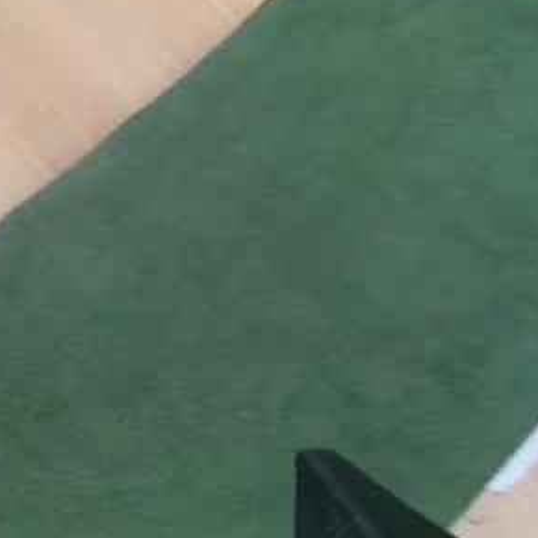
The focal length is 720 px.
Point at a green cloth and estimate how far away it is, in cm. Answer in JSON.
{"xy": [366, 240], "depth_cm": 27.5}
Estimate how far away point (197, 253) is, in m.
0.270
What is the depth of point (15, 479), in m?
0.248
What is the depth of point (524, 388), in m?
0.265
